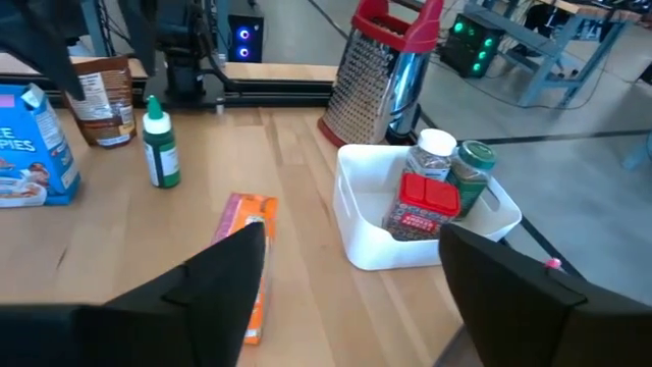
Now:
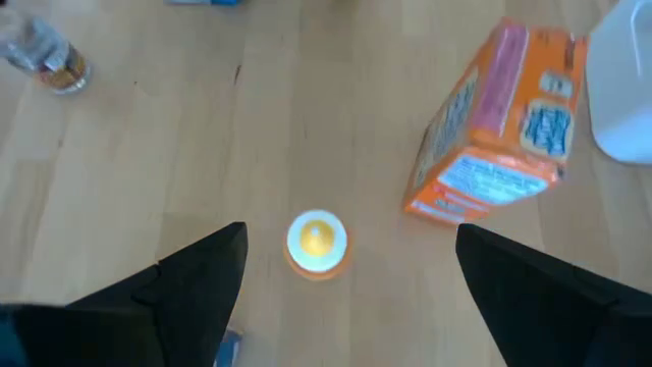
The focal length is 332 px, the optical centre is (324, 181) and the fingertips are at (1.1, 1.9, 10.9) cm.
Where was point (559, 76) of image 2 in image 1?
[257, 217]
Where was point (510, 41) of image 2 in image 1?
[232, 203]
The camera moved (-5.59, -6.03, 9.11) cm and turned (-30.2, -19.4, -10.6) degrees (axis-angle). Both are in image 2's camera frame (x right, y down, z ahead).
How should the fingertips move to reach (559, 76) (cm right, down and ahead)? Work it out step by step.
Match in image 1: (257, 217)
Lens distortion: small
Corrected for the turn = (257, 217) rotated by (30.2, 19.4, 10.6) degrees = (384, 30)
Disparity in x = 384 - 559 = -175 px
Pixels from centre = 384 - 324 = 60 px
Depth = (focal length * move right - pixels from centre * move ahead) / disparity = (332 * (-5.59) - 60 * 9.11) / (-175) = (-1855.88 - 546.6) / (-175) = -2402.48 / (-175) = 13.7 cm
Right of the camera = (x - centre x) * depth / focal length = (559 - 324) * 13.7 / 332 = 9.7 cm
Down from the camera = (y - centre y) * depth / focal length = (76 - 181) * 13.7 / 332 = -4.3 cm
From the fingertips = (right, down, depth) - fingertips = (9.7, -4.3, 13.7) - (1.1, 1.9, 10.9) = (8.6, -6.2, 2.8) cm
Between the fingers? no
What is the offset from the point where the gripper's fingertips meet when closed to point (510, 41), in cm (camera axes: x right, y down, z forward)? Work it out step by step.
Match in image 1: (232, 203)
Lens distortion: small
Corrected for the turn = (232, 203) rotated by (30.2, 19.4, 10.6) degrees = (360, 9)
Disparity in x = 360 - 510 = -150 px
Pixels from centre = 360 - 324 = 36 px
Depth = (focal length * move right - pixels from centre * move ahead) / disparity = (332 * (-5.59) - 36 * 9.11) / (-150) = (-1855.88 - 327.96) / (-150) = -2183.84 / (-150) = 14.6 cm
Right of the camera = (x - centre x) * depth / focal length = (510 - 324) * 14.6 / 332 = 8.2 cm
Down from the camera = (y - centre y) * depth / focal length = (41 - 181) * 14.6 / 332 = -6.2 cm
From the fingertips = (right, down, depth) - fingertips = (8.2, -6.2, 14.6) - (1.1, 1.9, 10.9) = (7.1, -8.1, 3.7) cm
Between the fingers? no
